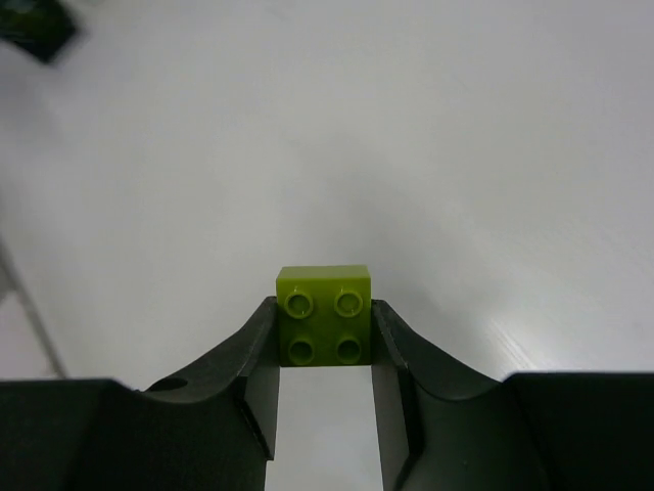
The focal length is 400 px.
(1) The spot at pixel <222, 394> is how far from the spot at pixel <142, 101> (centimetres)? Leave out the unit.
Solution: 51.2
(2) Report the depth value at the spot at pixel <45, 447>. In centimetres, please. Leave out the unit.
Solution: 3.0
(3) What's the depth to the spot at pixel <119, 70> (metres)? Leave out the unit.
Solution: 0.505
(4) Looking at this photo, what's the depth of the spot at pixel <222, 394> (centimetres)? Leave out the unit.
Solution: 6.8
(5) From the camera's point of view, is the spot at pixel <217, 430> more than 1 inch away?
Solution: Yes.
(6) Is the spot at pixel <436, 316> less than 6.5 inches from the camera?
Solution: No.
